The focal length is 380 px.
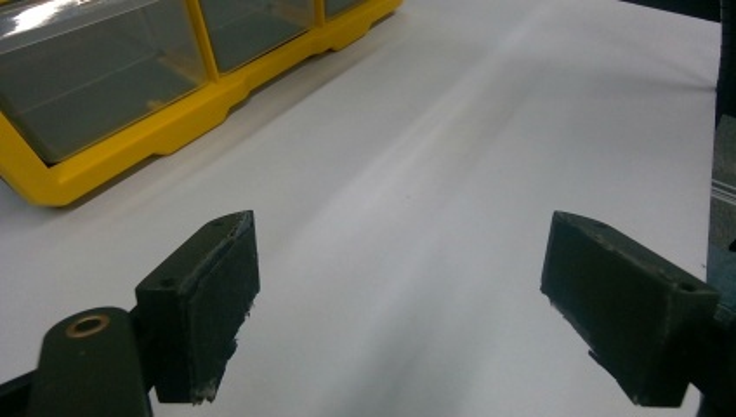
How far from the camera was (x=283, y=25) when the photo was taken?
12.39 inches

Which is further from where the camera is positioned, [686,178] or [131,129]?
[686,178]

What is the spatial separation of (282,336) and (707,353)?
0.537 feet

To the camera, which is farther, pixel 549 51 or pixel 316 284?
pixel 549 51

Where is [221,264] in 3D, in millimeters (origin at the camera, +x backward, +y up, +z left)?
(-76, -11, 30)

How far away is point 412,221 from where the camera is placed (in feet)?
0.776

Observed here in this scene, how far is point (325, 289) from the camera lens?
20.4cm

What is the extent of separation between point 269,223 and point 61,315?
0.113m

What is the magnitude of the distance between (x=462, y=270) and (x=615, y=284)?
0.470ft

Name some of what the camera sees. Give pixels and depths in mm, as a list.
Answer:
- bare white tabletop (434, 131): 295 mm

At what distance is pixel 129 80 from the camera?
23.2 cm

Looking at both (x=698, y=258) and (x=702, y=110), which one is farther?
(x=702, y=110)

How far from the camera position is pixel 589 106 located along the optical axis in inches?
12.84

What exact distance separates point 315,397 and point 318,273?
0.209 ft

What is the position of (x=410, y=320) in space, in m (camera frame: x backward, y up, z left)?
(-0.195, -0.058, -0.022)

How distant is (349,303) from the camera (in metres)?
0.199

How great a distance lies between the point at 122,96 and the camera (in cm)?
23.3

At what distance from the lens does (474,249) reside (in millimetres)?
225
